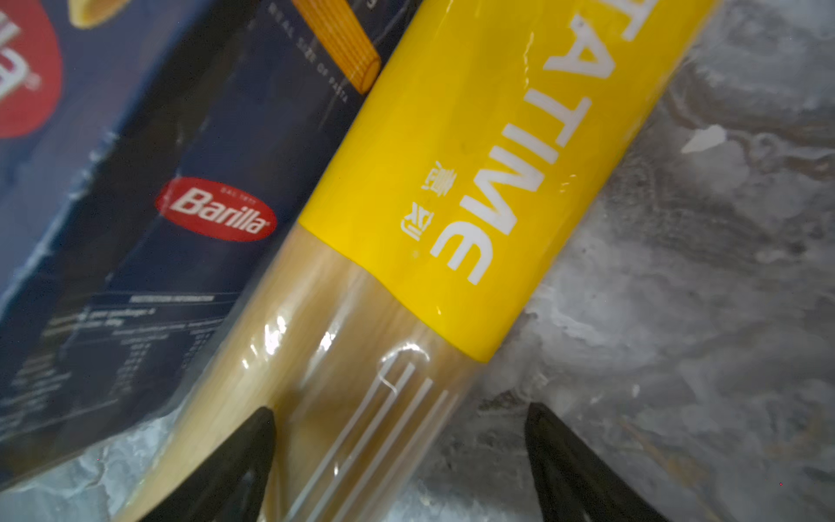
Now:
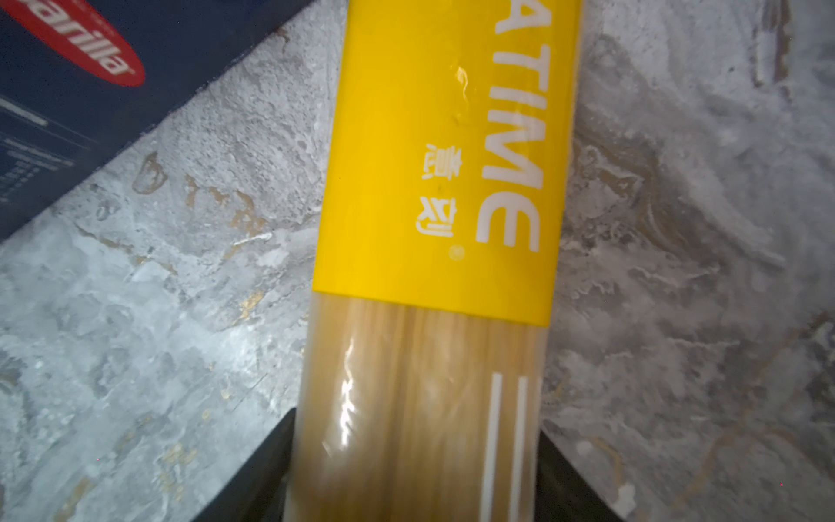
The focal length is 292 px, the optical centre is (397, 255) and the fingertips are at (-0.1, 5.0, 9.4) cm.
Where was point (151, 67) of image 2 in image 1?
[280, 212]
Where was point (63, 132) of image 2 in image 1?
[230, 297]
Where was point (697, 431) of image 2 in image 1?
out of view
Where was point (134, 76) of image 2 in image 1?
[269, 226]
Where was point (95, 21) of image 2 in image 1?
[243, 199]
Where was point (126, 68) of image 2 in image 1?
[264, 223]
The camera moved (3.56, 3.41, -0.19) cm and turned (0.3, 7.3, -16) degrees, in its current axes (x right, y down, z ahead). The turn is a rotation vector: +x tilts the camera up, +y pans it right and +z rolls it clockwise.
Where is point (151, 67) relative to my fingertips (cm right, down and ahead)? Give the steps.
Match in image 1: (280, 212)
Lens distortion: small
With the camera's turn undone = (280, 212) rotated by (-0.3, -7.3, 16) degrees = (253, 173)
Shift in y = 173 - 67 = 106 px
Pixels from centre = 173 - 255 = -82 px
Depth = (focal length * move down - pixels from centre * move ahead) / shift = (292 * 3.41 - (-82) * (-0.19)) / 106 = (995.72 - 15.58) / 106 = 980.14 / 106 = 9.2 cm
Right of the camera ≈ -7.8 cm
Down from the camera ≈ -5.6 cm
Offset = (right, down, depth) - fingertips = (-7.8, -5.6, 9.2) - (-0.1, 5.0, 9.4) = (-7.7, -10.6, -0.2) cm
Between the fingers? no
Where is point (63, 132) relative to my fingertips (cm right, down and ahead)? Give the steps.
Match in image 1: (230, 297)
Lens distortion: small
With the camera's turn undone = (230, 297) rotated by (-0.3, -7.3, 16) degrees = (171, 245)
Shift in y = 245 - 132 = 113 px
Pixels from centre = 245 - 255 = -10 px
Depth = (focal length * move down - pixels from centre * move ahead) / shift = (292 * 3.41 - (-10) * (-0.19)) / 113 = (995.72 - 1.9) / 113 = 993.82 / 113 = 8.8 cm
Right of the camera ≈ -10.1 cm
Down from the camera ≈ -3.5 cm
Offset = (right, down, depth) - fingertips = (-10.1, -3.5, 8.8) - (-0.1, 5.0, 9.4) = (-10.0, -8.5, -0.6) cm
Between the fingers? no
